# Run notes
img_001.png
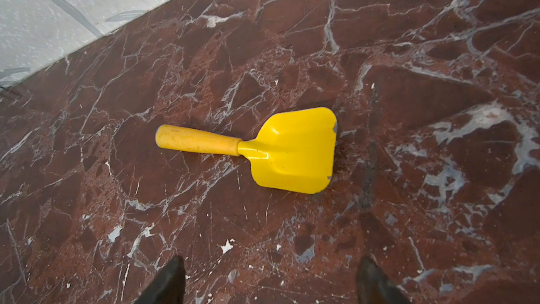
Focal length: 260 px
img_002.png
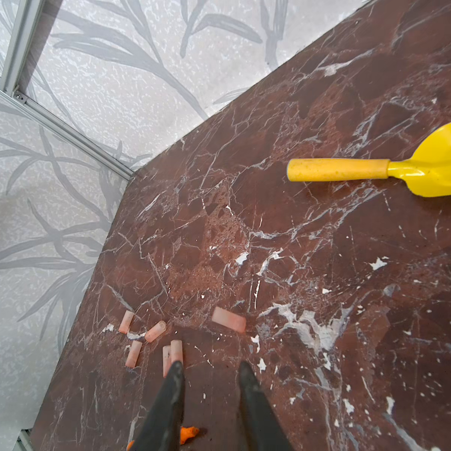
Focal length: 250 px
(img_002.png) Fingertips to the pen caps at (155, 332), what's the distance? approximately 321 millimeters
